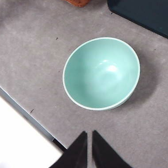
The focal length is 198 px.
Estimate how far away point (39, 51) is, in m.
0.42
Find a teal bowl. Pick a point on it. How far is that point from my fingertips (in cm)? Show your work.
Where the fingertips would meet: pixel (90, 137), depth ≈ 12.3 cm
Teal bowl: pixel (101, 72), depth ≈ 35.9 cm
Ahead = object depth - fingertip depth = 35.9 - 12.3 = 23.6 cm
Right of the fingertips ≈ 2.3 cm
Down from the fingertips ≈ -6.0 cm
Distance = √(ahead² + right² + down²) = √(23.6² + 2.3² + (-6.0)²) = 24.5 cm
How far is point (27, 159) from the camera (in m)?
0.35
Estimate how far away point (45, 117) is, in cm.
36.6
